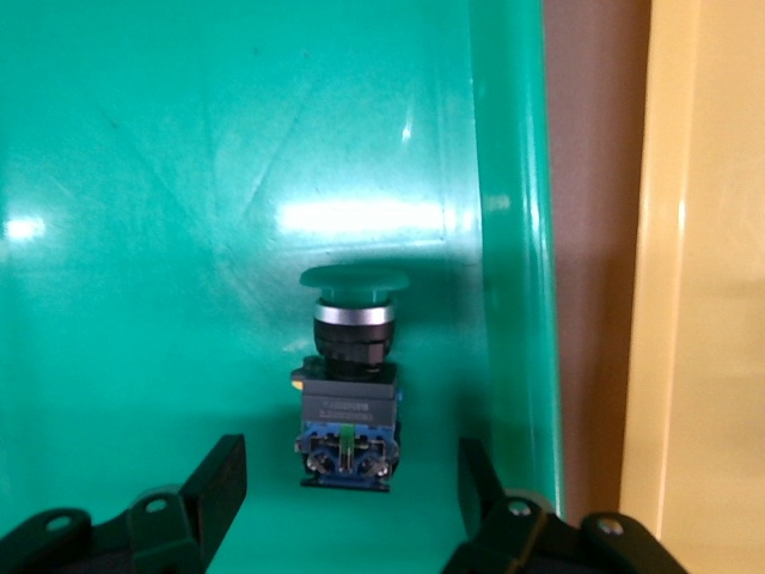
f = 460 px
Relative to the end effector, the green tray near x=179, y=179 falls on the left.
The alignment correction needed for the button near x=349, y=384 in the end effector's frame is zero centimetres left and three centimetres up.
The green tray near x=179, y=179 lies ahead of the gripper tips, along the gripper axis, by four centimetres.
